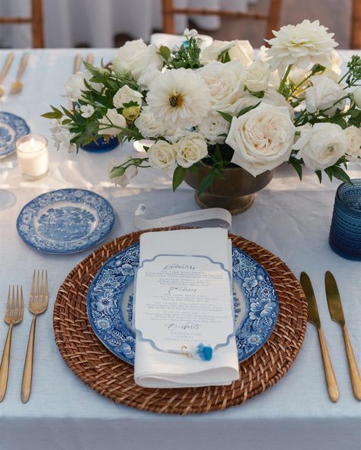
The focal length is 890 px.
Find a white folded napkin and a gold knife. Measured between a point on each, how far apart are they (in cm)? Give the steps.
White folded napkin: pixel (175, 363), depth ~ 110.6 cm
Gold knife: pixel (321, 336), depth ~ 119.3 cm
Gap across the image ~ 19.5 cm
Depth gap = 119.3 - 110.6 = 8.7 cm
Total distance = sqrt(gap across the image**2 + depth gap**2) = sqrt(19.5**2 + 8.7**2) = 21.4 cm
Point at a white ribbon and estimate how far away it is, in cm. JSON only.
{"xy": [185, 219], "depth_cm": 134.9}
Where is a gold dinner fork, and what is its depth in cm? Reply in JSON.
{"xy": [33, 308], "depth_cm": 123.0}
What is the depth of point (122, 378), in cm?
112.0
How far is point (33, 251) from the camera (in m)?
1.327
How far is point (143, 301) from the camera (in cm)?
118.5
